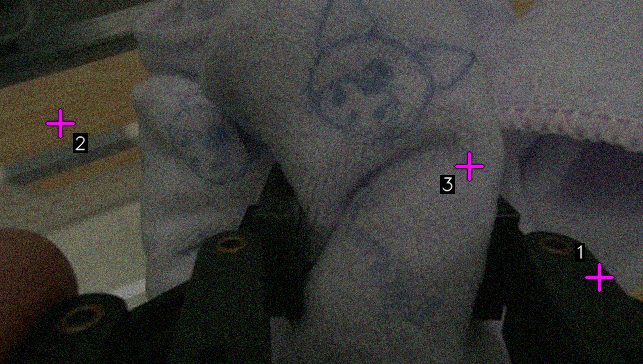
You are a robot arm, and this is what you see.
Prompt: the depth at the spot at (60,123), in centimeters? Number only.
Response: 34.3

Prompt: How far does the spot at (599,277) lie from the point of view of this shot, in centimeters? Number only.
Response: 6.2

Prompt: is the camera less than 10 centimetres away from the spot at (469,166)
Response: Yep

